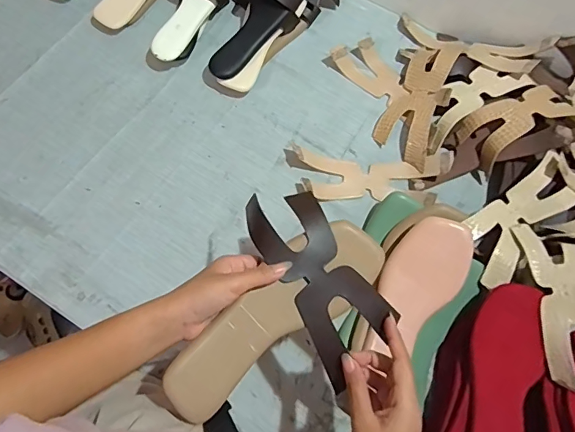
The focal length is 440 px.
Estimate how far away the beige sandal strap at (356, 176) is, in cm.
63.0
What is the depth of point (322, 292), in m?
0.417
